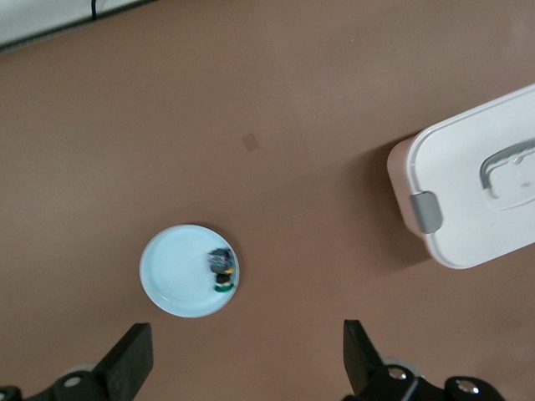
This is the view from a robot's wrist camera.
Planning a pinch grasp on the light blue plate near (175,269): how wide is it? ~19.0 cm.
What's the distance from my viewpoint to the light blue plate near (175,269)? ~63.1 cm.
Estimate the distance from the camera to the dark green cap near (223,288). ~61.6 cm.
